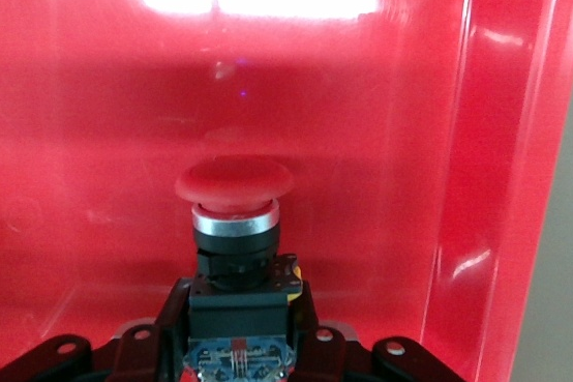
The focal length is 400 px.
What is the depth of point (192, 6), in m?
0.145
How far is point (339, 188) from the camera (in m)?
0.165
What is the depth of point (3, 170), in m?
0.156
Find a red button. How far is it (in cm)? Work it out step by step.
Pixel: (234, 182)
Endpoints: (175, 184), (292, 184)
Size in pixels = 292 - 175 = 117 px
Actual size ~ 4.2 cm
Distance from the camera = focal length * actual size / size in pixels = 400 * 4.2 / 117 = 14.4 cm
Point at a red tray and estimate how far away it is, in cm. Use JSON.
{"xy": [512, 105], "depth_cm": 13.8}
